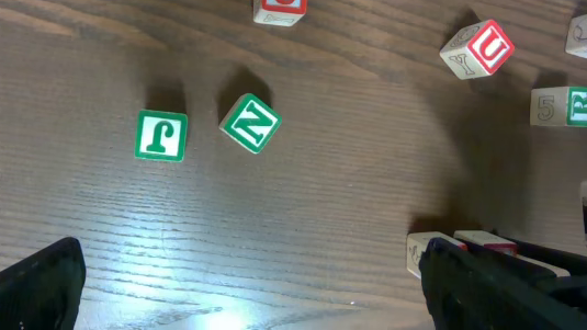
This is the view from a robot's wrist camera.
* **fingertips → the green-printed cube located at <250, 123>:** 14.0 cm.
* **Cam view up-or-down from the gripper's centerline for the block located at <474, 54>:** Up.
* **left or right from the jaws to the block located at <474, 54>:** Right.
* **remaining stroke from the fingertips to the block located at <474, 54>:** 18.3 cm.
